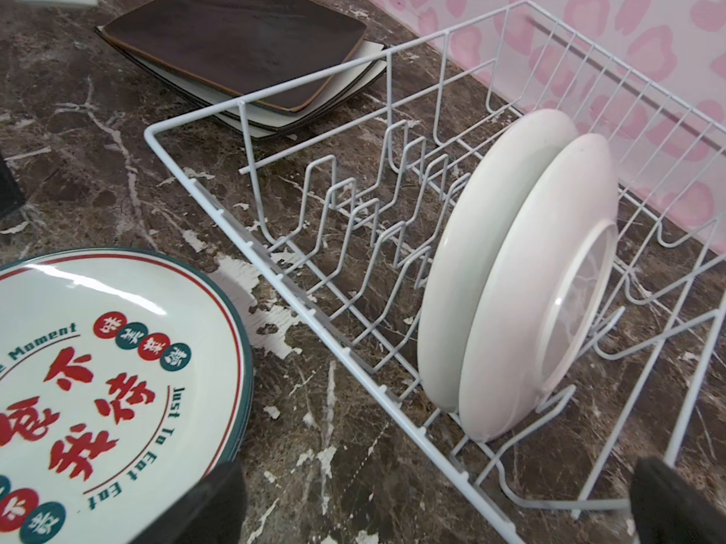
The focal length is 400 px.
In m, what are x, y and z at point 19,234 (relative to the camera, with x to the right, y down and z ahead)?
(-0.250, -0.028, 0.351)

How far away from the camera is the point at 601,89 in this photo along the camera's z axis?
460 mm

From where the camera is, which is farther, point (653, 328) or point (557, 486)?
point (653, 328)

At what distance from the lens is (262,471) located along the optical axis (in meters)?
0.274

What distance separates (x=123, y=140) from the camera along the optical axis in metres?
0.411

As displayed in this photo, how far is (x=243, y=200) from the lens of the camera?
388mm

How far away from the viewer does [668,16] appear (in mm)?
375

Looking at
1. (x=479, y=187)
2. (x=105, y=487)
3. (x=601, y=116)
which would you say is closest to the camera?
(x=479, y=187)

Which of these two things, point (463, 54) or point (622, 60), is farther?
point (463, 54)

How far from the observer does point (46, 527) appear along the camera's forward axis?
0.246 m

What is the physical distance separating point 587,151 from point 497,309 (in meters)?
0.097

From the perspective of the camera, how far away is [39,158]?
39.1 cm

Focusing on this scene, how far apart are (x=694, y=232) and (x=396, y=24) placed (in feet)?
1.650

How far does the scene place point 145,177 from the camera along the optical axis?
0.391 m

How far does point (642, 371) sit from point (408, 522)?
24.3 cm

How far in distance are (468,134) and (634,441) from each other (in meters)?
0.356

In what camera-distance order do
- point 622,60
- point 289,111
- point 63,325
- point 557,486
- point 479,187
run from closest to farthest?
point 479,187 < point 557,486 < point 63,325 < point 289,111 < point 622,60

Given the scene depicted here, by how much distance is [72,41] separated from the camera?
0.479 meters

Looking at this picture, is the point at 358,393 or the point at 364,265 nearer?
the point at 358,393

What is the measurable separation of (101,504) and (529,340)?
0.246 m

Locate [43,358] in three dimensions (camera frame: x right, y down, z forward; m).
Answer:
(-0.192, 0.049, 0.290)

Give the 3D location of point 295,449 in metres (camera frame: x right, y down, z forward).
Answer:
(-0.041, 0.110, 0.282)

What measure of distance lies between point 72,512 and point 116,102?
0.344m
